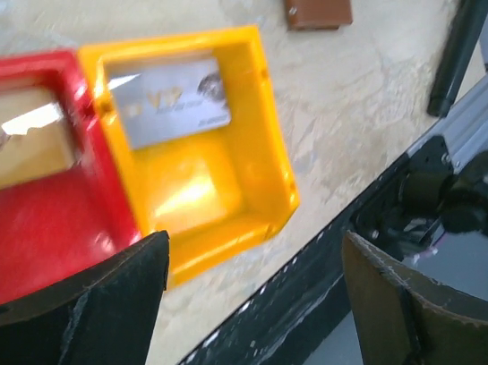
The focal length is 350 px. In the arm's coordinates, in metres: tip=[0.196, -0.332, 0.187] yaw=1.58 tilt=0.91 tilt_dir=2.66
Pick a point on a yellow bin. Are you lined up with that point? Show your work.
Yellow bin: at (209, 179)
Where the gripper would land if lowered vertically: (155, 197)
Gap right in the image ≈ 0.048 m
Gap up in the image ≈ 0.014 m
Image right, in the arm's axes = (cos(yaw), sin(yaw)) = (cos(1.58), sin(1.58)) = (-0.009, 1.000)
Image up, in the arm's axes = (-sin(yaw), cos(yaw)) = (-1.000, -0.009)
Move = gap right * image right + gap up * image up = 0.048 * (-0.009, 1.000) + 0.014 * (-1.000, -0.009) = (-0.014, 0.048) m
Goal = tip + move = (0.196, -0.332) + (-0.014, 0.048) = (0.182, -0.284) m
Length of the move = sqrt((-0.014)^2 + 0.048^2) = 0.050 m
Lined up (within 0.02 m)? 0.050 >= 0.02, so no
